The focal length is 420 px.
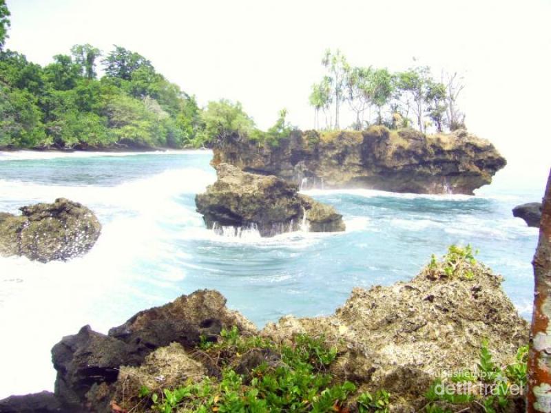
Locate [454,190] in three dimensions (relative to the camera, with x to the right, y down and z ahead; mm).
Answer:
(15663, -1418, 37125)

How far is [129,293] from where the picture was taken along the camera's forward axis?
10078mm

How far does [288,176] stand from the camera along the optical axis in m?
38.0

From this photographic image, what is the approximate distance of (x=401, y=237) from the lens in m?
18.4

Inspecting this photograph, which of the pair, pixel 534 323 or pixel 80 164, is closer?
pixel 534 323

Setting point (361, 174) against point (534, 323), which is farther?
point (361, 174)

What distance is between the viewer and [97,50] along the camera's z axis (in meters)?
75.9

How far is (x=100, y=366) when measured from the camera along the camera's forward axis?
3.98 metres

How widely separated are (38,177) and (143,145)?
40.2 meters

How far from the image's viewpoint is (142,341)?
428 cm

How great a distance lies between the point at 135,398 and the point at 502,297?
12.0 ft

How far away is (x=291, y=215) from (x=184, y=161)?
34.4 meters

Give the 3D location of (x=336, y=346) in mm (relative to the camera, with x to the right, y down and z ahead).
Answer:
(542, 1247, 3768)

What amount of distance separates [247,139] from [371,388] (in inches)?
1335

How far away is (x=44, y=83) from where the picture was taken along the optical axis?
166ft

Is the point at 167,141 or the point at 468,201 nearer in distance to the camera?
the point at 468,201

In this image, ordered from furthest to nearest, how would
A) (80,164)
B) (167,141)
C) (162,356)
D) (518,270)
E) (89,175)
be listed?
1. (167,141)
2. (80,164)
3. (89,175)
4. (518,270)
5. (162,356)

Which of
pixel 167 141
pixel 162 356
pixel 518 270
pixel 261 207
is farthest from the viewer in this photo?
pixel 167 141

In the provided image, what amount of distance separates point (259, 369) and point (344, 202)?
90.0 ft

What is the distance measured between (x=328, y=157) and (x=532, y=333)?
36.3 m

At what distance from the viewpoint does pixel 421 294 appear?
15.1 ft

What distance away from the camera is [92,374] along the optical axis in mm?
3994

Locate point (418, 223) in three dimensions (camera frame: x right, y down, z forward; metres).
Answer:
(7.53, 0.89, 22.31)
